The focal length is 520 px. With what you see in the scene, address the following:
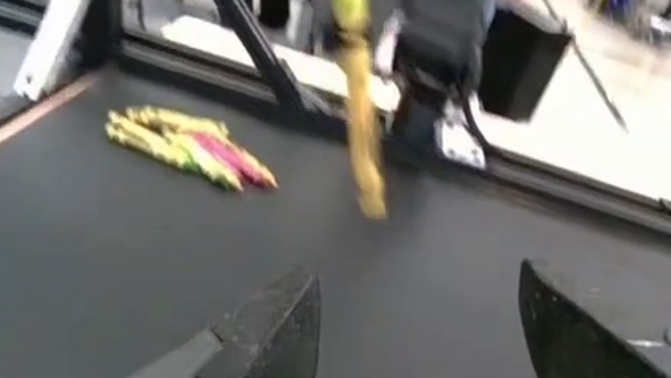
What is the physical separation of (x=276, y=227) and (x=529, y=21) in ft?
7.946

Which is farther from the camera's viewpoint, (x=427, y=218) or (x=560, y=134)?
(x=560, y=134)

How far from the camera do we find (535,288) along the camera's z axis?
96mm

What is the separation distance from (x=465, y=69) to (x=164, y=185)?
1.037 feet

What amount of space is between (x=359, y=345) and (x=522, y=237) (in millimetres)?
237

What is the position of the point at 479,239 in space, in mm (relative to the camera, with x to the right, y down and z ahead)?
(141, 48, 489)

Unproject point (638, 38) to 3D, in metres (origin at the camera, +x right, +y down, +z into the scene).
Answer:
(3.104, -1.536, 5.060)

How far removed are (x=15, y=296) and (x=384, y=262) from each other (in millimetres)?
262

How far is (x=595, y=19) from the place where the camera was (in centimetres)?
504.4

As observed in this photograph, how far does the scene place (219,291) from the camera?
1.219 ft

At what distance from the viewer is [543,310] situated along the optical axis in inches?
3.65

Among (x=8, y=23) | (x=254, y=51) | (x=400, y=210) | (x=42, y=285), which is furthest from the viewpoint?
(x=8, y=23)

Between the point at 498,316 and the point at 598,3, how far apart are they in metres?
5.509

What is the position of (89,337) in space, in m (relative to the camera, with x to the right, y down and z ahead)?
(-0.149, 0.091, 0.321)

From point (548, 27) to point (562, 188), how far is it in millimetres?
2179

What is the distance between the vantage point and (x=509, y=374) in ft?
1.200

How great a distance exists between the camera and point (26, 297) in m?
0.334

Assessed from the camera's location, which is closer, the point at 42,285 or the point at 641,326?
the point at 641,326

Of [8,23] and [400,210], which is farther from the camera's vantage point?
[8,23]

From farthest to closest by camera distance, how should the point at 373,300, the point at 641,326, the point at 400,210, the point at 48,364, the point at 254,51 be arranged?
the point at 254,51, the point at 400,210, the point at 373,300, the point at 48,364, the point at 641,326

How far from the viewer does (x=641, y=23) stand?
4905 millimetres

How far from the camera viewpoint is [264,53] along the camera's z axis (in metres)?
0.550

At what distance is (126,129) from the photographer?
0.487 meters
